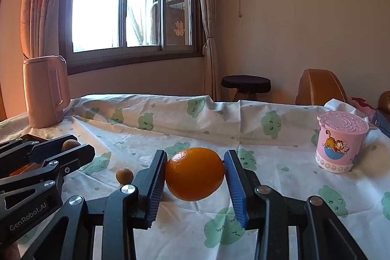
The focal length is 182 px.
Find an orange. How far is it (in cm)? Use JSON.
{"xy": [194, 173], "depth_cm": 10.0}
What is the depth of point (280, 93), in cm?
222.8
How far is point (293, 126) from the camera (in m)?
0.337
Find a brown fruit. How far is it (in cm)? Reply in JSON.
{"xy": [69, 143], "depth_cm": 13.8}
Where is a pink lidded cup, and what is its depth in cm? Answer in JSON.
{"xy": [339, 145], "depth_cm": 21.1}
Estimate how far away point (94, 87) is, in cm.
124.3
